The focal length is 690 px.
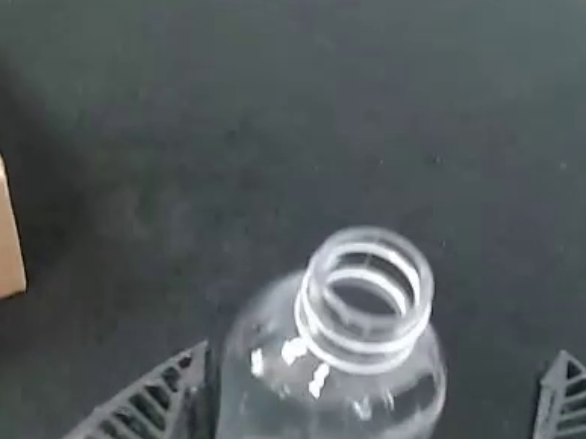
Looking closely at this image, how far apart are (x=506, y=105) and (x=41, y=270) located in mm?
198

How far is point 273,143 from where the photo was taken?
266 millimetres

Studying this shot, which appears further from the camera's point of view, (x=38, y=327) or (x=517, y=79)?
(x=517, y=79)

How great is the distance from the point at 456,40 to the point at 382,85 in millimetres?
51

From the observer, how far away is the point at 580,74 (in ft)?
1.03

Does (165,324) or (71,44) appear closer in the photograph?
(165,324)

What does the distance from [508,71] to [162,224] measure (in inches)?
6.75

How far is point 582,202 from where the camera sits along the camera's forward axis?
26.7 cm

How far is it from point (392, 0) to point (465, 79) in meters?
0.06

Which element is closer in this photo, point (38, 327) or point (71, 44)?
point (38, 327)

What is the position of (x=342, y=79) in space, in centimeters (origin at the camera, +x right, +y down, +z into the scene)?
(2.1, -5.9, 29.3)

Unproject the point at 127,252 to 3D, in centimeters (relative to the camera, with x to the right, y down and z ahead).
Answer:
(-5.5, 1.1, 22.7)

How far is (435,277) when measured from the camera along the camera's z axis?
0.24 metres

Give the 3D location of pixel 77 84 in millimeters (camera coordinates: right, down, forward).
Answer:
(-84, -53, 271)

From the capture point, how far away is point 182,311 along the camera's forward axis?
21.6 centimetres

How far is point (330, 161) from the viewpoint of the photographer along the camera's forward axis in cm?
26.4

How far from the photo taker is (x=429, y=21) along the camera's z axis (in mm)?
324

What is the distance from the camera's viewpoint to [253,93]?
11.06 inches

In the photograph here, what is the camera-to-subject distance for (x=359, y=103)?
285 millimetres

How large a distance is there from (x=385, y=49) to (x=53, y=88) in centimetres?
14.2

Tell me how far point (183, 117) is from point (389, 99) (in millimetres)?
86
